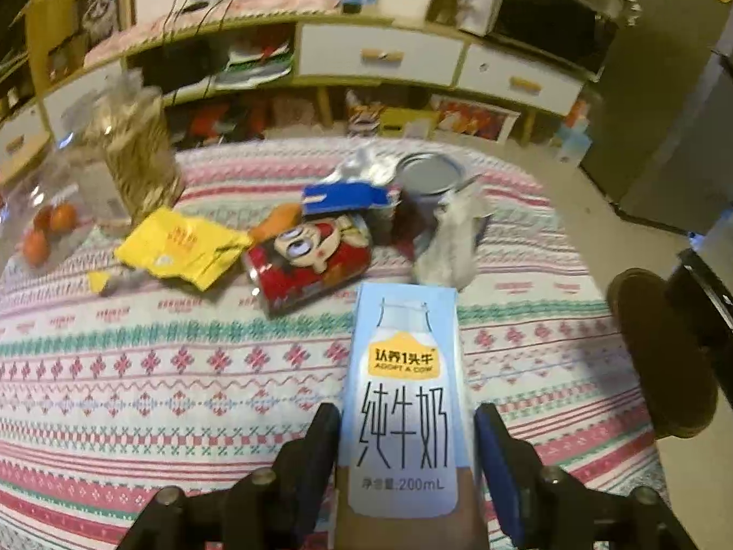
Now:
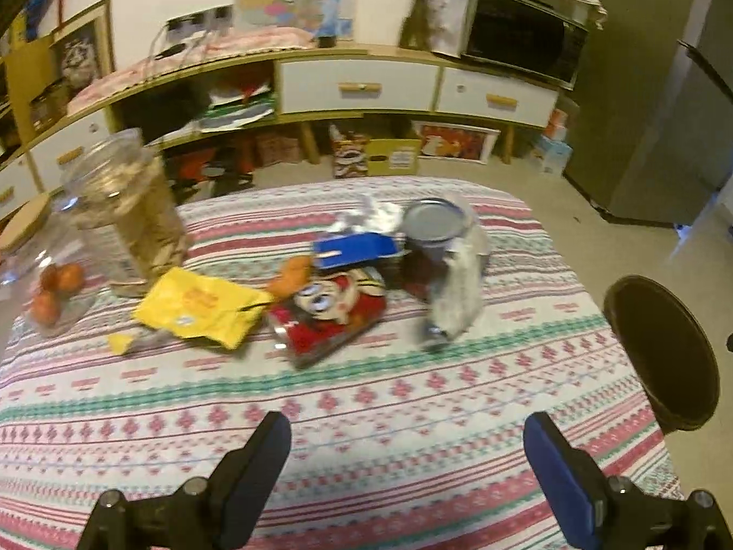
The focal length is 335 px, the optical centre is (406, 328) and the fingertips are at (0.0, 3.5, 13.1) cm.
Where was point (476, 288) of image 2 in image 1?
[468, 251]
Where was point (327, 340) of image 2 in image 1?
[302, 288]
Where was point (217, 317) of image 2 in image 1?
[195, 258]
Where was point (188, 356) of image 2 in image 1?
[161, 297]
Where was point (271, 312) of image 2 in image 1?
[247, 254]
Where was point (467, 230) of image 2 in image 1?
[463, 187]
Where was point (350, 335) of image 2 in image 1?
[328, 287]
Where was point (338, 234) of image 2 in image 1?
[330, 183]
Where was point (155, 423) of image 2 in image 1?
[121, 363]
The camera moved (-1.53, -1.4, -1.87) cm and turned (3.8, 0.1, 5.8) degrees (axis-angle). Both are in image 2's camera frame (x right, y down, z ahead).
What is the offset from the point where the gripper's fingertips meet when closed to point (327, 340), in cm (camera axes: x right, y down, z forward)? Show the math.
Same point in image 1: (302, 288)
Lens distortion: too large to triangulate
Depth: about 23.3 cm
Right of the camera = (x - centre x) * depth / focal length = (327 - 406) * 23.3 / 335 = -5.5 cm
Down from the camera = (y - centre y) * depth / focal length = (340 - 328) * 23.3 / 335 = 0.8 cm
Offset = (right, down, depth) - fingertips = (-5.5, 0.8, 23.3) - (0.0, 3.5, 13.1) = (-5.5, -2.7, 10.2) cm
Between the fingers? no
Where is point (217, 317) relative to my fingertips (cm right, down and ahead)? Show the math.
Same point in image 1: (195, 258)
Lens distortion: too large to triangulate
Depth: about 23.2 cm
Right of the camera: about -14.7 cm
Down from the camera: about -0.9 cm
Offset = (right, down, depth) - fingertips = (-14.7, -0.9, 23.2) - (0.0, 3.5, 13.1) = (-14.7, -4.4, 10.1) cm
Between the fingers? no
